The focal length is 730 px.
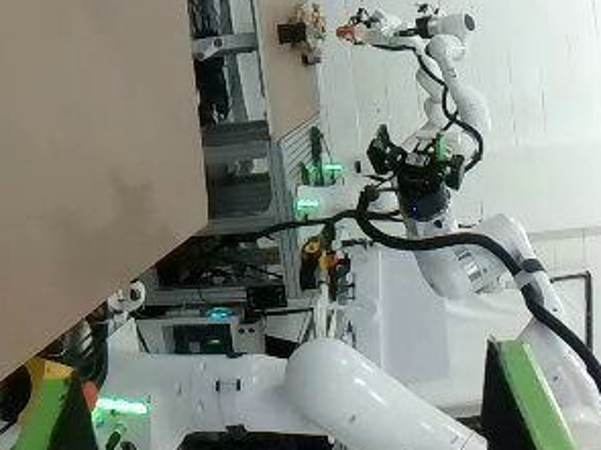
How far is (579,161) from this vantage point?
13.694ft

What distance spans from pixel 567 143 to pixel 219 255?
7.450 feet

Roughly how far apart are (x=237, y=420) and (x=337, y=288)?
7.037ft

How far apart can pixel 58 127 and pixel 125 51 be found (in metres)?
0.213

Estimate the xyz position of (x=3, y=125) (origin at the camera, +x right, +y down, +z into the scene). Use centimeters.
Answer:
(-26.2, -8.5, 60.7)

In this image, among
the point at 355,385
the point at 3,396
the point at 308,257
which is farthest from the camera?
the point at 308,257

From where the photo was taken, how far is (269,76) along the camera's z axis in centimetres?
261.0

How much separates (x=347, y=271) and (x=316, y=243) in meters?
0.252

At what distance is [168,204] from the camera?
1026 mm

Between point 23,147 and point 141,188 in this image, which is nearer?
point 23,147

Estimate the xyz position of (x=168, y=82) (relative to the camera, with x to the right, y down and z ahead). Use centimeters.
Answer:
(-19.4, -20.8, 104.9)

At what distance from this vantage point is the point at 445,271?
3.923 feet

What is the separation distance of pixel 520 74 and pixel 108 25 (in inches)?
143.98

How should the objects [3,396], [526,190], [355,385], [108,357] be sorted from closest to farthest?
[3,396] < [355,385] < [108,357] < [526,190]

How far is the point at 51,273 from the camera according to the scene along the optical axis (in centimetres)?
68.5

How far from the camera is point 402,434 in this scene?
909 millimetres

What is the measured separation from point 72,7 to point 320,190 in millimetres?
2325

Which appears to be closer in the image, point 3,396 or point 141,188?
point 3,396

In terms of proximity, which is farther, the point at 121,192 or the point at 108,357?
the point at 108,357

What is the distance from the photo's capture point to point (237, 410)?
38.83 inches

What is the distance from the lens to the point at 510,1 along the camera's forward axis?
13.148 feet

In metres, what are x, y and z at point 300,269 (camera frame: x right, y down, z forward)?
(0.001, 0.178, 2.886)

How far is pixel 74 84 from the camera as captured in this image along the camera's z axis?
0.748m
